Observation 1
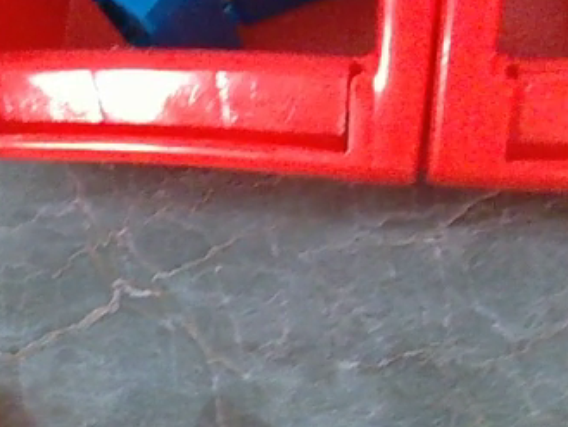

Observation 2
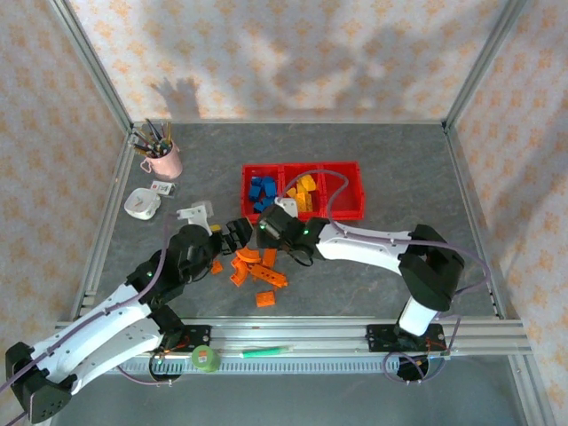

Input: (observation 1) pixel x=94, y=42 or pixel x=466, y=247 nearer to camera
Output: Pixel x=466, y=247.
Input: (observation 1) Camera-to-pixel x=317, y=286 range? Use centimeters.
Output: 17.9 cm.
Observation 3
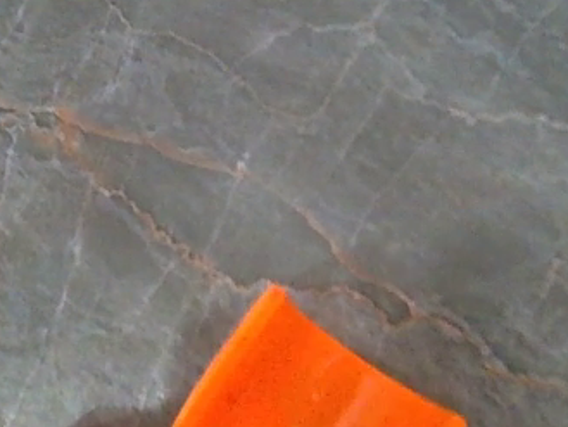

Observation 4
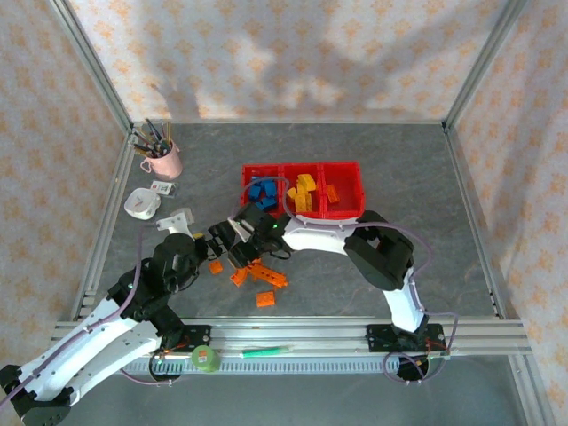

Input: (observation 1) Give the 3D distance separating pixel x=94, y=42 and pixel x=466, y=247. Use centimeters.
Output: 12.2 cm.
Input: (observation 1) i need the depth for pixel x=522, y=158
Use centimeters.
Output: 14.3 cm.
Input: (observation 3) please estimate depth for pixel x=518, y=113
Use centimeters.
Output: 10.8 cm.
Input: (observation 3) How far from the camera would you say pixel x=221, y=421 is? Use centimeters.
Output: 8.6 cm.
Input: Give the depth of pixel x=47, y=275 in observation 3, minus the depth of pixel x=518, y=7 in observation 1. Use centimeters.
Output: -6.1 cm.
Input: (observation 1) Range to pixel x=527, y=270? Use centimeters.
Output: 17.1 cm.
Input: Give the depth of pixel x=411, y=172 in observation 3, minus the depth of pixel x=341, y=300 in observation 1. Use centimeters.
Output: -6.7 cm.
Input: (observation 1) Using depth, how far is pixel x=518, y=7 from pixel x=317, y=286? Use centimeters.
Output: 8.9 cm.
